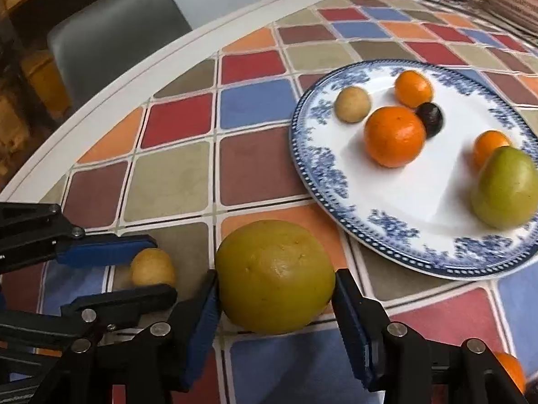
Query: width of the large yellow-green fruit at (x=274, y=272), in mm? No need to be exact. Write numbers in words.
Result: forty-three millimetres
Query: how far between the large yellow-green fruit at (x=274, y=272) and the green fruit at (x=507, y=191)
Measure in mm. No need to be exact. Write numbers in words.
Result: one hundred twenty-eight millimetres
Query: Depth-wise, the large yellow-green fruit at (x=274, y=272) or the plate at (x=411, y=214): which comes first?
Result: the large yellow-green fruit
